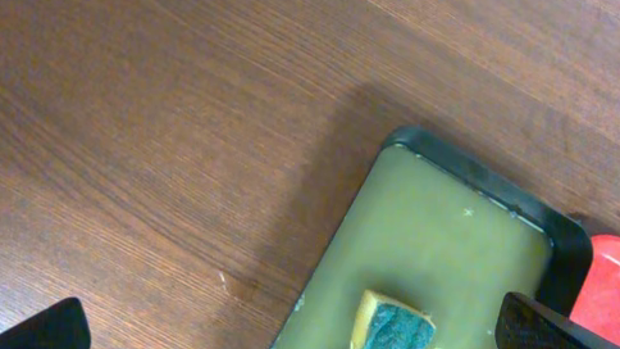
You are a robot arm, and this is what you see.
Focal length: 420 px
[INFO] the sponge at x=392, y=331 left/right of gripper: Right.
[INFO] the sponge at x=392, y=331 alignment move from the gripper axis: Right: 72 millimeters, down: 169 millimeters.
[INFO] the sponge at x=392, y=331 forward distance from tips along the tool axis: 153 millimeters.
